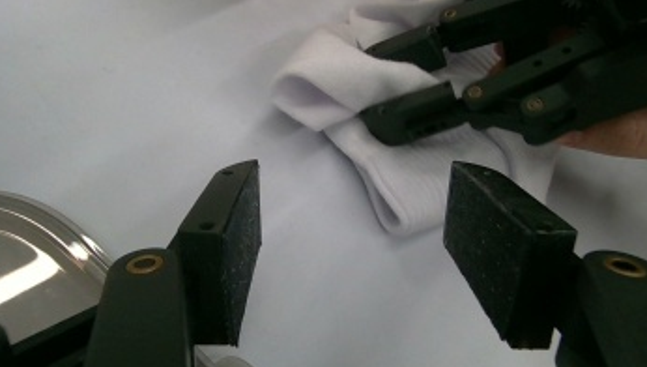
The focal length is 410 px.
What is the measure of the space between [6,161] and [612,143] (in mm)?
224

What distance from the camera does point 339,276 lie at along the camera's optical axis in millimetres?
164

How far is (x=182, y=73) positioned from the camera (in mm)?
169

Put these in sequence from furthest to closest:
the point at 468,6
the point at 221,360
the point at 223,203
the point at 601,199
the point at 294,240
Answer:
the point at 601,199 → the point at 468,6 → the point at 294,240 → the point at 221,360 → the point at 223,203

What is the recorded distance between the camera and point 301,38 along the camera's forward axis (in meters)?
0.20

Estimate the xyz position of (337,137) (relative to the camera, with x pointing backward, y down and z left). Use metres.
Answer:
(-0.182, -0.020, -0.006)

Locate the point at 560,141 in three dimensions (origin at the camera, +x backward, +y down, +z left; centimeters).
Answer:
(-17.4, -1.8, -10.0)

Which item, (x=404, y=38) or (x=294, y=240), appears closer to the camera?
(x=294, y=240)

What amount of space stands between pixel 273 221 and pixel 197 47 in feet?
0.28

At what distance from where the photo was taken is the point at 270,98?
183mm

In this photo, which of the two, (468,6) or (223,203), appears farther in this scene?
(468,6)

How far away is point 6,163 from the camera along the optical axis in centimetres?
13.0

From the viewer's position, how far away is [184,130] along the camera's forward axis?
16.1 centimetres

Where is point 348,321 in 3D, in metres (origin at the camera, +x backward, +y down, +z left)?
(-0.158, 0.054, -0.010)

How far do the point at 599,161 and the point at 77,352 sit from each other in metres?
0.30

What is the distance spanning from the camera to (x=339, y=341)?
15.4 centimetres

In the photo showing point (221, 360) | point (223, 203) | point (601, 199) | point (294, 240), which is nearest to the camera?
point (223, 203)

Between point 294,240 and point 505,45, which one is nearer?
point 294,240

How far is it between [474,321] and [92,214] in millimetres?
161

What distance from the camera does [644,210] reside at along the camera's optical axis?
0.877ft

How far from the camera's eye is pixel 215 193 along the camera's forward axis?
0.09m

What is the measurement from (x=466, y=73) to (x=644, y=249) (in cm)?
15.7

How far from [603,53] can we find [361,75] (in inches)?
3.32
